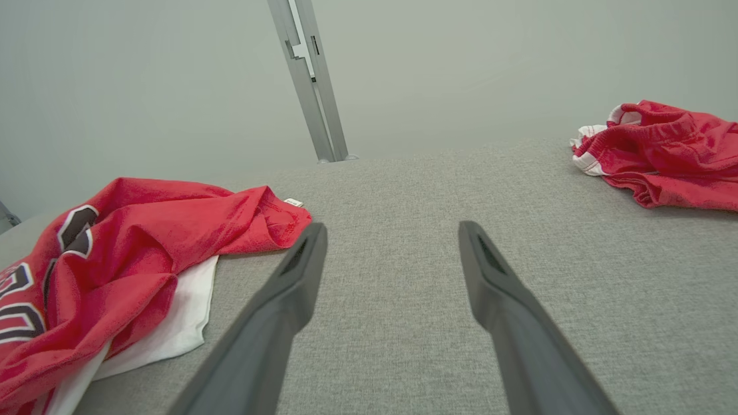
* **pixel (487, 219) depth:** 277 mm
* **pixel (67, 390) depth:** 185 mm
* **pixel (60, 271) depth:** 214 mm
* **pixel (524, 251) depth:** 239 mm
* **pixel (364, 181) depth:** 379 mm
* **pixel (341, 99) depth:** 715 mm
